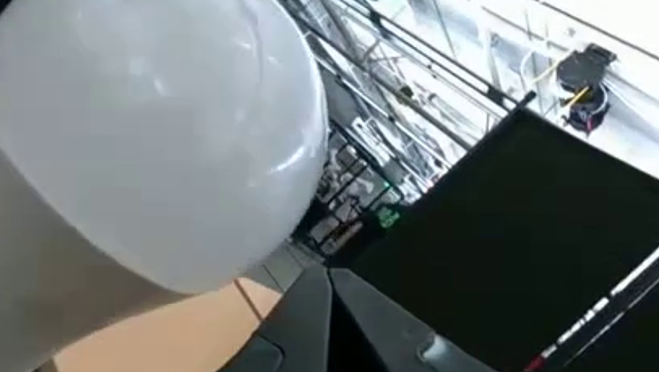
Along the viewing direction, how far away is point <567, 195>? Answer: About 1250 mm.
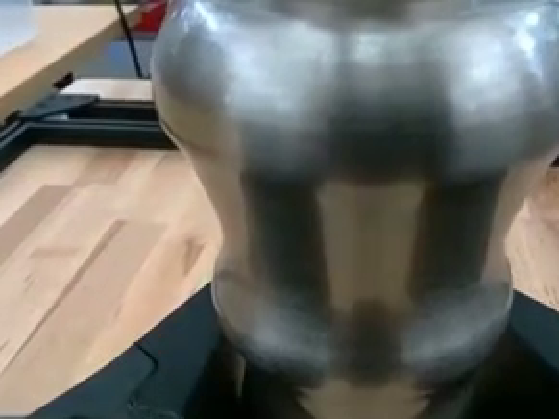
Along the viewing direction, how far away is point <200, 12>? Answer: About 64 mm.
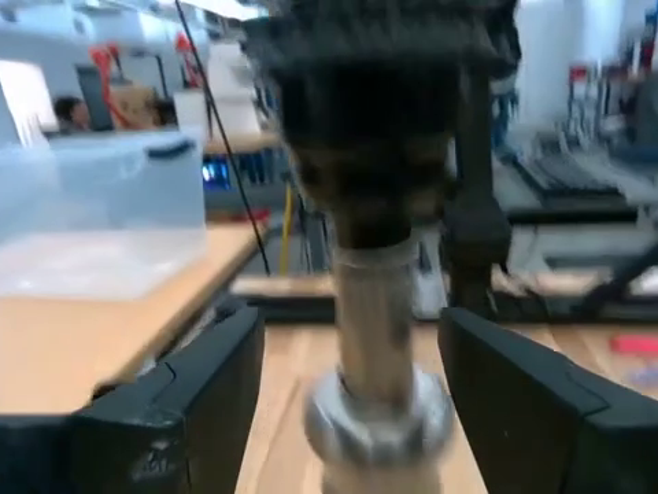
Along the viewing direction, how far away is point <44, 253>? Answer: About 741 mm.
